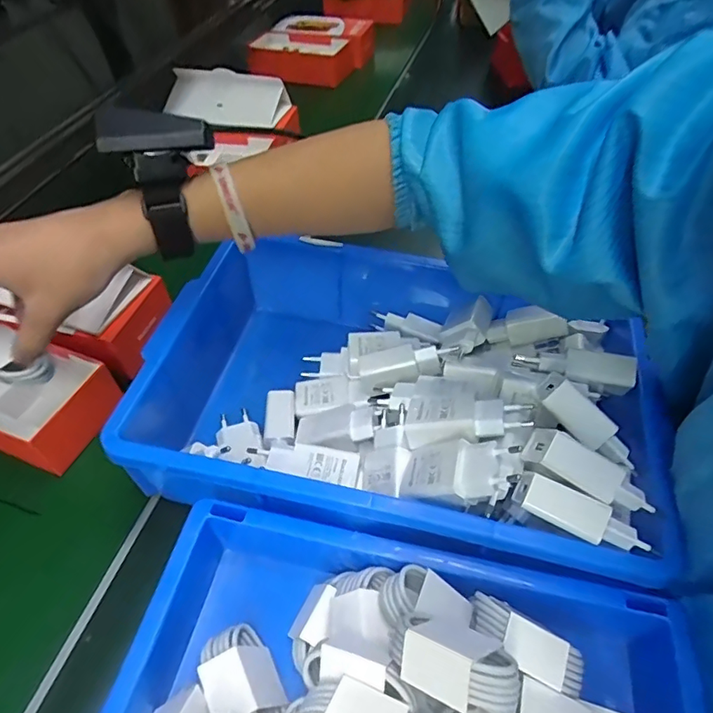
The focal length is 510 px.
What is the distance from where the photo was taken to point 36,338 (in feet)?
1.18

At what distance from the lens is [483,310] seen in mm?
462

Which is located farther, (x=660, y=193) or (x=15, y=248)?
(x=15, y=248)

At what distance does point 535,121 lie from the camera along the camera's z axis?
27.7 centimetres

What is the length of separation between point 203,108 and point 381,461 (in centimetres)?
58.8

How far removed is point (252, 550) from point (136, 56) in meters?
1.49

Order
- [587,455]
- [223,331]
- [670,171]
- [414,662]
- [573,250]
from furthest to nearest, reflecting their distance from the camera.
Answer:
[223,331] > [587,455] > [573,250] > [414,662] > [670,171]

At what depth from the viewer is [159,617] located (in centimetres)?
30.1

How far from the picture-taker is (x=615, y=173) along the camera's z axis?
9.44 inches

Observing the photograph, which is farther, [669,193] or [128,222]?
[128,222]

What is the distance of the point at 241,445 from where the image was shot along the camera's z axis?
0.41m

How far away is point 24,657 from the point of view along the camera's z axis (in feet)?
1.47

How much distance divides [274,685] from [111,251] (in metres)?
0.29

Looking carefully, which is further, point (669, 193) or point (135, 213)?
point (135, 213)

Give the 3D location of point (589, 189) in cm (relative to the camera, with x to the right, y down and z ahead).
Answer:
(11.5, -8.2, 25.3)

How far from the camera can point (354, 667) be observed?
261 mm

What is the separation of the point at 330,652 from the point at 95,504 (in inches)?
13.88

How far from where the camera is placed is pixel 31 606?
1.531ft

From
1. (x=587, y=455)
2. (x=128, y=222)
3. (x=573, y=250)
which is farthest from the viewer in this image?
(x=128, y=222)

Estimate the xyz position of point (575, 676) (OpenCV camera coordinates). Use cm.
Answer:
(11.5, 16.9, 27.1)

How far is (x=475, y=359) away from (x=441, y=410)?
0.249 feet

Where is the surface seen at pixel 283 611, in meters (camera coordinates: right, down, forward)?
(-0.049, 0.173, 0.348)

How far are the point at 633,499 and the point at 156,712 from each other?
0.978 feet
